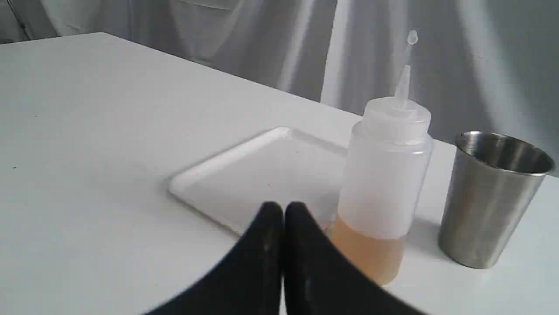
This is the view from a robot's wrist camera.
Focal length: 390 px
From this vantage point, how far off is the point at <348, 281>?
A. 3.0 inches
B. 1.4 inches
A
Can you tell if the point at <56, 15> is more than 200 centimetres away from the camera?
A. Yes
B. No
B
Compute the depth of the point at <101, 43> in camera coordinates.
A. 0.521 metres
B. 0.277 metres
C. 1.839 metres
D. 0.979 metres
D
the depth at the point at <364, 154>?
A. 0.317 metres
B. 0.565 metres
A
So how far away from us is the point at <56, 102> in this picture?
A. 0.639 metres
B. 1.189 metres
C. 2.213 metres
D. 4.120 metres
A
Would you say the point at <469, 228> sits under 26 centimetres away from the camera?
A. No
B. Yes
A
